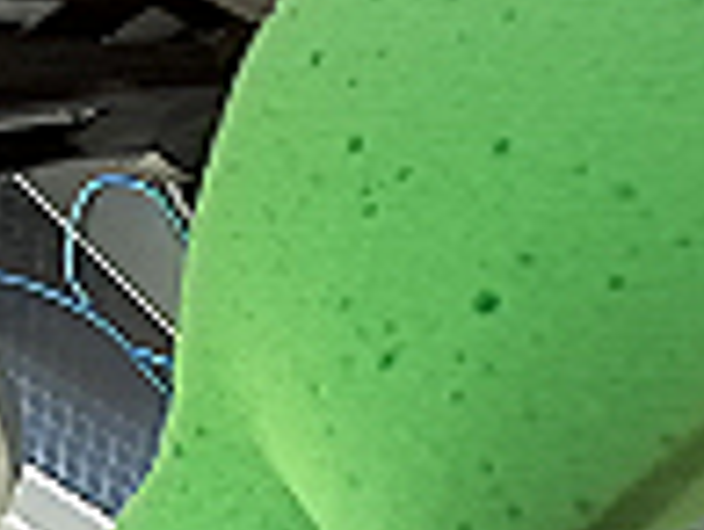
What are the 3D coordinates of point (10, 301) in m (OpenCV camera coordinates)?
(-0.560, 0.059, 0.988)

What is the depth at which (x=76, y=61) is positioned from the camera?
213 mm

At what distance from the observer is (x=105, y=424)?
101.4 centimetres

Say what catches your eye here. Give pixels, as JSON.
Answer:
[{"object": "bright green sponge", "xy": [511, 257]}]

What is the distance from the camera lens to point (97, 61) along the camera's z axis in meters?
0.224

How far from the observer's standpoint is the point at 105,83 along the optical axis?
0.748 ft

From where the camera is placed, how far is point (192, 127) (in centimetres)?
40.8

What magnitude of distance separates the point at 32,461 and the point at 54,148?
102.5 centimetres

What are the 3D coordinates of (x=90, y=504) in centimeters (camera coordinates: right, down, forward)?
(-48.1, 44.2, 110.5)

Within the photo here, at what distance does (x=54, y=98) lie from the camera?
0.210 m

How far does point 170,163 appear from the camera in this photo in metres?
0.431

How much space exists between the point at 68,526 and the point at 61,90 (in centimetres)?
112.7

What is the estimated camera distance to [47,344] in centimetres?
99.5
